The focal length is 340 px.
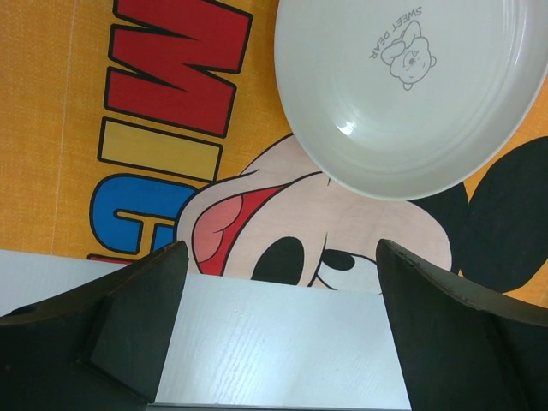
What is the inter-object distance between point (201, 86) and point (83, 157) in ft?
0.28

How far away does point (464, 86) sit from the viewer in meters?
0.24

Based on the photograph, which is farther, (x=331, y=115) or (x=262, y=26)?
(x=331, y=115)

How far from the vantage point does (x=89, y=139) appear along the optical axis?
0.20 m

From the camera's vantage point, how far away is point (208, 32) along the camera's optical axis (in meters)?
0.19

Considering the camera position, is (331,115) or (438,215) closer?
(331,115)

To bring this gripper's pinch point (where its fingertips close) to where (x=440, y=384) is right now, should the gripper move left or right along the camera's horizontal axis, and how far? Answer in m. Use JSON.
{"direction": "right", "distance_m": 0.042}

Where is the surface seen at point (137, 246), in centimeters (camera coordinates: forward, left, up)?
(23.3, 9.9, -2.8)

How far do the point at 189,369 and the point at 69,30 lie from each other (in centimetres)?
26.3

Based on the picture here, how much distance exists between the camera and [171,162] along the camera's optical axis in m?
0.22

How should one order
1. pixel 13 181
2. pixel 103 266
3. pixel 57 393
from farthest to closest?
pixel 103 266 > pixel 13 181 > pixel 57 393

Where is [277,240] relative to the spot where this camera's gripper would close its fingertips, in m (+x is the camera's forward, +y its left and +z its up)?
(0.110, 0.001, -0.007)

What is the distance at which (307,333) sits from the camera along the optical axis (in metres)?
0.31

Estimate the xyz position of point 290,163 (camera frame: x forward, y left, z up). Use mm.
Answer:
(239, -9, 30)

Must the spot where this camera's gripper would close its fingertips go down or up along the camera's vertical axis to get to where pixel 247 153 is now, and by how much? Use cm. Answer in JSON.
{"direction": "up", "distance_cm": 5.5}

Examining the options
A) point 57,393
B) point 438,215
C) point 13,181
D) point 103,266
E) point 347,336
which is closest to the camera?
point 57,393

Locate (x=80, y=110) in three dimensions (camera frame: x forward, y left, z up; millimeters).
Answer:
(193, 115, 56)

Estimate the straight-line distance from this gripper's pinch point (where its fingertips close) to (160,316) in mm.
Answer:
57

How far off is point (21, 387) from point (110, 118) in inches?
6.78

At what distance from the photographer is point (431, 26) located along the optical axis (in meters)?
0.22

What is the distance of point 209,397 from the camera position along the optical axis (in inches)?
12.10

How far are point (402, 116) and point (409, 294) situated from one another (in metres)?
0.17

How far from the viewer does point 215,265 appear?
0.25 m

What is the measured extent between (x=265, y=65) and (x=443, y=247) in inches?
8.92

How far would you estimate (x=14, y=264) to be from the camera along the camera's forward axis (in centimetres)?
21.8

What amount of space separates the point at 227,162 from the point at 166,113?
0.160 ft

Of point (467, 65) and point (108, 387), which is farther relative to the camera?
point (467, 65)
